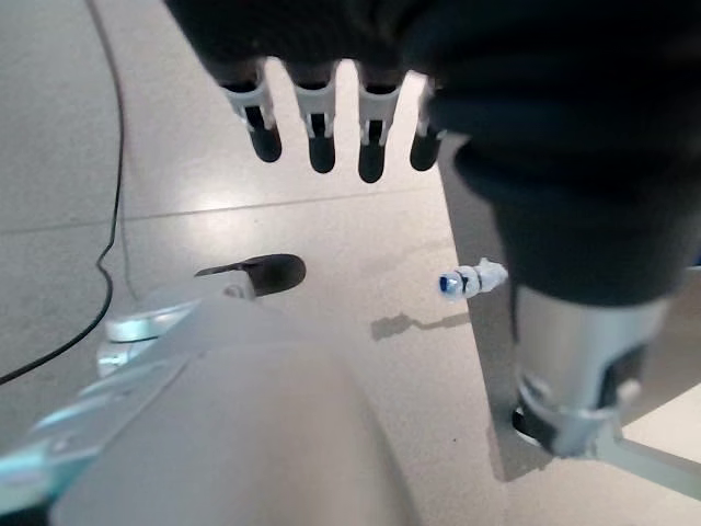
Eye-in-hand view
(1) What is the true 3D distance from the surface at (11,479) to the surface at (629,269)? Roughly is fine.
Solution: 27 cm
(2) Okay, how far behind the surface at (146,238) does the surface at (428,223) sit? Roughly is fine.
Solution: 17 cm
(3) From this vantage point, how far off is the surface at (551,136)? Roughly is fine.
Solution: 8 cm
(4) In this picture, how far from the camera is the surface at (629,269)? Roughly is fine.
Solution: 10 cm
